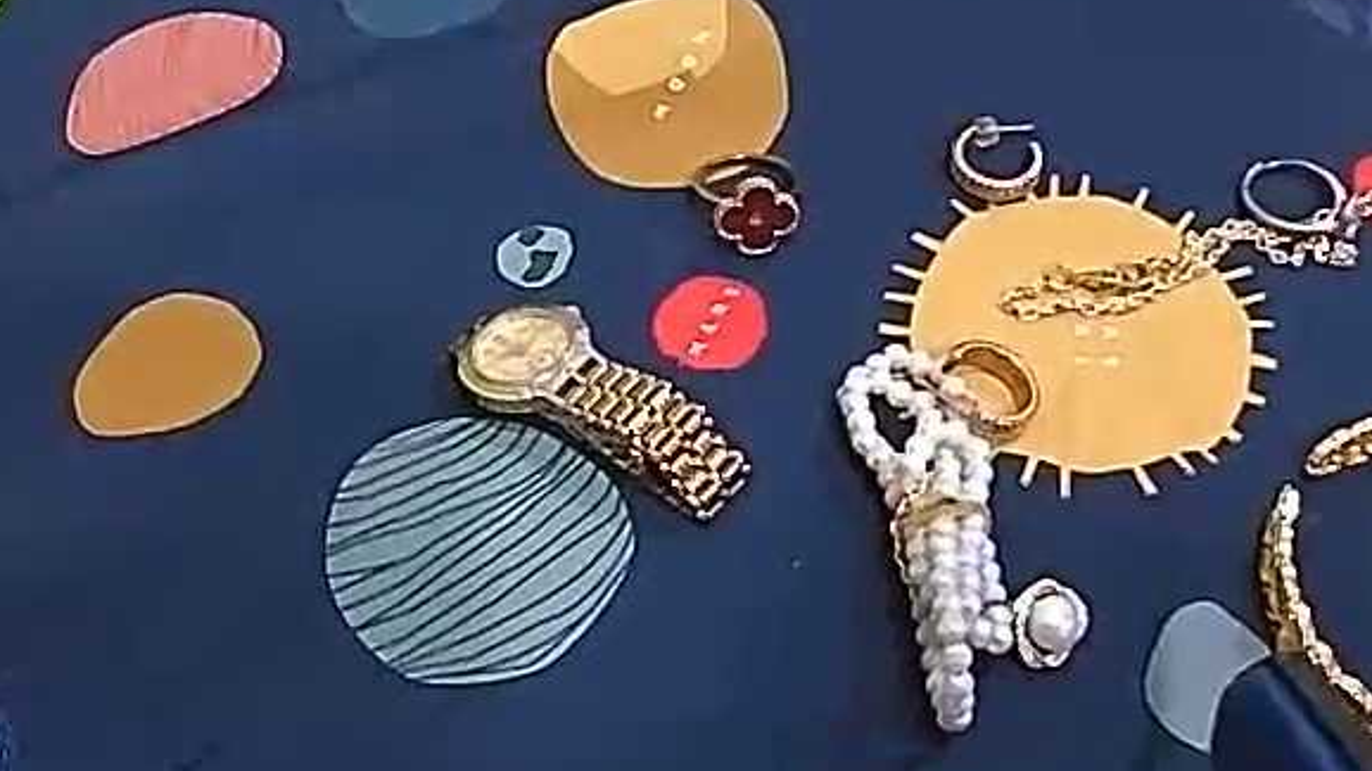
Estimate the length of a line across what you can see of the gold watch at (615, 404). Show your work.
Real size ≈ 5.2 cm
Edge pixels: (471, 330), (749, 474)
Apparent size = √((749 - 471)² + (474 - 330)²) = 313 px
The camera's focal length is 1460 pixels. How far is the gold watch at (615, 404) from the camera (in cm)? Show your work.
Distance from the camera = focal length × real size / apparent size = 1460 × 5.2 / 313 = 24.3 cm
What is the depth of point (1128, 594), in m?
0.21
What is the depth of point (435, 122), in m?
0.28
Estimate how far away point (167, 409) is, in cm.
24.3
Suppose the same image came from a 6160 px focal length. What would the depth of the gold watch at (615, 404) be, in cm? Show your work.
Distance from the camera = focal length × real size / apparent size = 6160 × 5.2 / 313 = 102.3 cm
